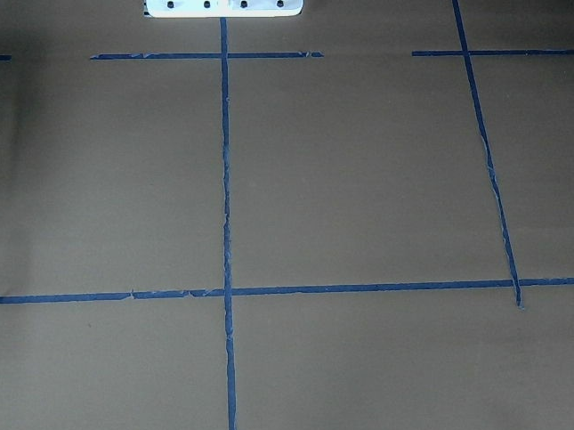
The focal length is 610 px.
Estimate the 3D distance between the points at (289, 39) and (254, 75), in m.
0.095
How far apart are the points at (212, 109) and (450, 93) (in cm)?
38.1
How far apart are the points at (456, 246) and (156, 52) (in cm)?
55.7
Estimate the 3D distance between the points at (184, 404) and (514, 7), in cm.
85.2
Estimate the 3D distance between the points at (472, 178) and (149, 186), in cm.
47.9
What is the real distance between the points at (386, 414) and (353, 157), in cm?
37.2
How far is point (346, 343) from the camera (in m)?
0.813
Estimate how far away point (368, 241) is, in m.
0.874
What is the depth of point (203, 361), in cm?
79.7
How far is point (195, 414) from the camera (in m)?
0.771
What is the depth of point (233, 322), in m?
0.816
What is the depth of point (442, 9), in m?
1.058
